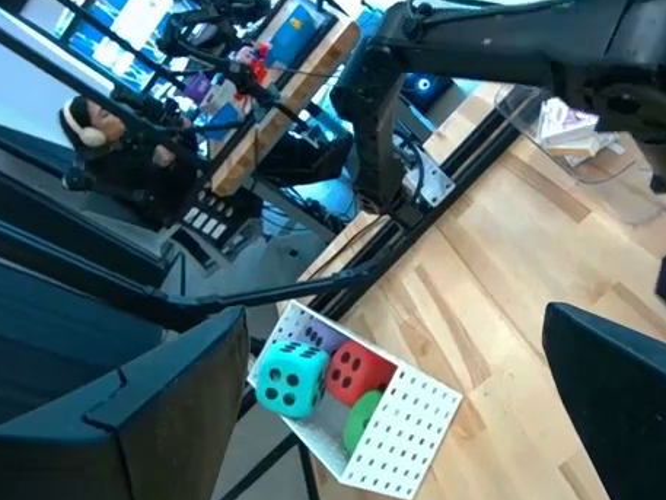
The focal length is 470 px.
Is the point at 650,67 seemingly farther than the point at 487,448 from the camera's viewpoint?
No

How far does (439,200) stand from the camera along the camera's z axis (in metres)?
0.759

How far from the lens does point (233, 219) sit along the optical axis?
78.45 inches

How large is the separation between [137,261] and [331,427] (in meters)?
3.535

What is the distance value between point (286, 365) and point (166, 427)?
56.6cm

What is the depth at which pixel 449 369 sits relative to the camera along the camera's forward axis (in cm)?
61.5

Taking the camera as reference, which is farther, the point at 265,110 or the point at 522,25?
the point at 265,110

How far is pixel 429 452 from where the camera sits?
56.1 cm

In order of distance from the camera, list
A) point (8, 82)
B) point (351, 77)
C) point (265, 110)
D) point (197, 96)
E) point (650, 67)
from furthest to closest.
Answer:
point (8, 82)
point (197, 96)
point (265, 110)
point (351, 77)
point (650, 67)

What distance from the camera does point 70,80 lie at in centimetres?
156.4

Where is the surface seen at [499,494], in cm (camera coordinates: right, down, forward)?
(17.8, 26.1, 49.1)

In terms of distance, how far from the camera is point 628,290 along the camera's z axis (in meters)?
0.488

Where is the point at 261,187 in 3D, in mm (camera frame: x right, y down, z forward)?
(-266, -237, 1815)

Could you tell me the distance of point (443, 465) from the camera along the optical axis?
55.5cm

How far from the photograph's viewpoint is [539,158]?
67.1 cm

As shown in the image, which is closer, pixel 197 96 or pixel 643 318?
pixel 643 318

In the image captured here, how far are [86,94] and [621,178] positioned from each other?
161.4 cm

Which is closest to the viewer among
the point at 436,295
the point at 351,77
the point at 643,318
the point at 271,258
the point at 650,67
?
the point at 650,67

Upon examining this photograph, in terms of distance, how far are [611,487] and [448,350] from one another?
568 mm

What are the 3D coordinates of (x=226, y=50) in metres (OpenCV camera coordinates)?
(-0.444, -0.840, 2.019)

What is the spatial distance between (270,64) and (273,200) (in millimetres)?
523

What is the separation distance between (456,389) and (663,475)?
1.814 ft

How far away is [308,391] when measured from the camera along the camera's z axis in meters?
0.613
